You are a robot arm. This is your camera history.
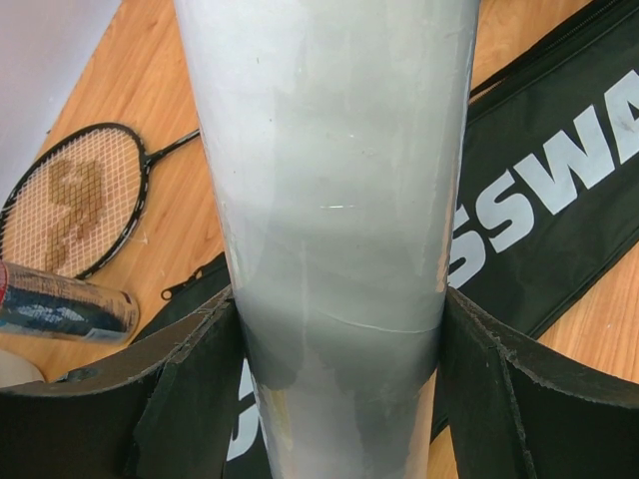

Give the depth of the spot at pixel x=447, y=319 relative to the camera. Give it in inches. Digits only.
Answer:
5
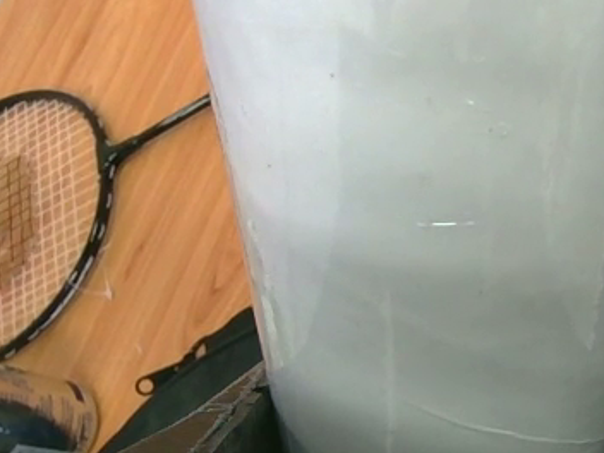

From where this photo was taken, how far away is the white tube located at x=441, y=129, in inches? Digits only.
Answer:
3
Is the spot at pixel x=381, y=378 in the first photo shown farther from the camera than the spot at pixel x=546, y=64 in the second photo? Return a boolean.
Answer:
True
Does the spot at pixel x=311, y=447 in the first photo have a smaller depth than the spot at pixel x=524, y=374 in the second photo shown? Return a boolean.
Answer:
False
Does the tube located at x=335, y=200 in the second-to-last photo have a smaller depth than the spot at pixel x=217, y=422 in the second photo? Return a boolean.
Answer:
True
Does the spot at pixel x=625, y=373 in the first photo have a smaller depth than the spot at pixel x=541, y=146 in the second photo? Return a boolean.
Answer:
False
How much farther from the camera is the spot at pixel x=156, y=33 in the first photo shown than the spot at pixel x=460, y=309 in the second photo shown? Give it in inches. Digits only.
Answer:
19
